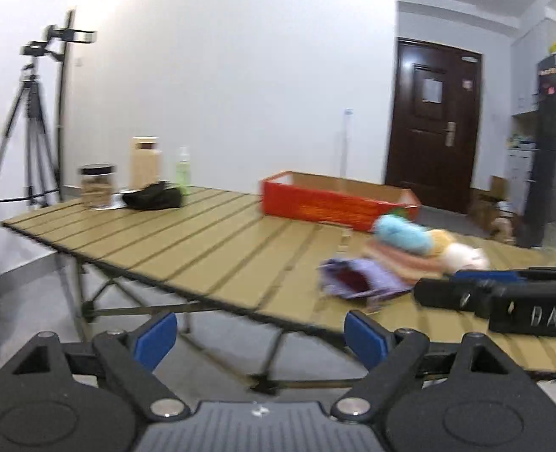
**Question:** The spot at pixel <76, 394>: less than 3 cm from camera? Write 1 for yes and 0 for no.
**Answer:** 0

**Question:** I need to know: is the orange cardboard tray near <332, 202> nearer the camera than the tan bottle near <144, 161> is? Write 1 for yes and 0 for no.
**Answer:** 1

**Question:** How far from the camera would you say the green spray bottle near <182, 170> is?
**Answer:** About 80.2 cm

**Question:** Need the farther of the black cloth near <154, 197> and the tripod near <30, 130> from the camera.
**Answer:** The tripod

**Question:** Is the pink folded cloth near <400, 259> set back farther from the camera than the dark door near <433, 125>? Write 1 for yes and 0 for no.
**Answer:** 0

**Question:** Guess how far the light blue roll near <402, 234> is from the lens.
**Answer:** About 40.0 cm

